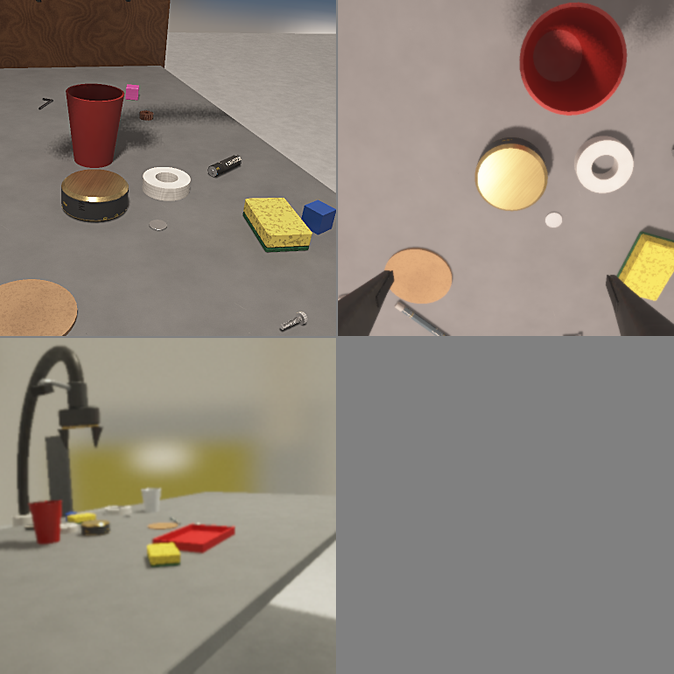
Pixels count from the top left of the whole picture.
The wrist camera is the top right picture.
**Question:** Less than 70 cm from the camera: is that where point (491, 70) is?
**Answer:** yes

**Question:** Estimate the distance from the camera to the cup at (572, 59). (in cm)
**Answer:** 35.4 cm

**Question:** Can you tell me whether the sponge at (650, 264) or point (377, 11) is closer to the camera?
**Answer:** point (377, 11)

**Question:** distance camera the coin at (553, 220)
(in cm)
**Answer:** 43.0 cm

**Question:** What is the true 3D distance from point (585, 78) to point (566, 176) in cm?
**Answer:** 13.1 cm

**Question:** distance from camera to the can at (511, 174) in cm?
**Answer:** 37.2 cm

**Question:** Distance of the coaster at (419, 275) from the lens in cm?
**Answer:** 46.6 cm

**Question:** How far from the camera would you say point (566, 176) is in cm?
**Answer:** 40.8 cm

